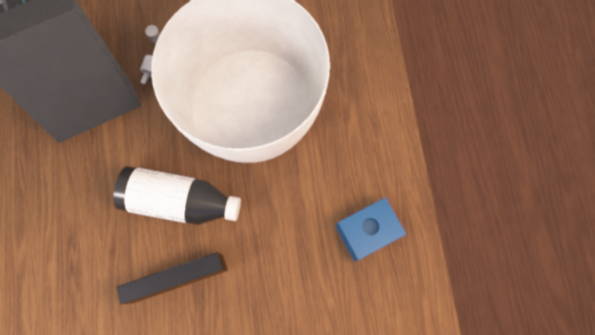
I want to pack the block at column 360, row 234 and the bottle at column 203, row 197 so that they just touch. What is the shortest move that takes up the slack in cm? Around 13 cm
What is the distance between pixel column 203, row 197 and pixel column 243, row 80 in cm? Around 19 cm
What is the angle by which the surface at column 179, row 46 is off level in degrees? Around 84°
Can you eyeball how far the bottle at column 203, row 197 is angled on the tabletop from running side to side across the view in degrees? Around 11°
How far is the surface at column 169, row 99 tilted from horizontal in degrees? Around 83°
